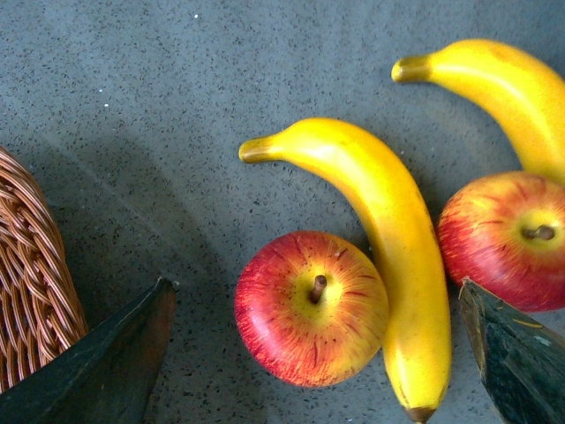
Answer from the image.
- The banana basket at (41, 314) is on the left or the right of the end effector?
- Left.
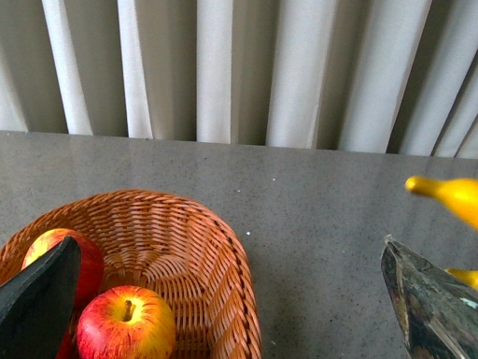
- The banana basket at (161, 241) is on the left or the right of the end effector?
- Left.
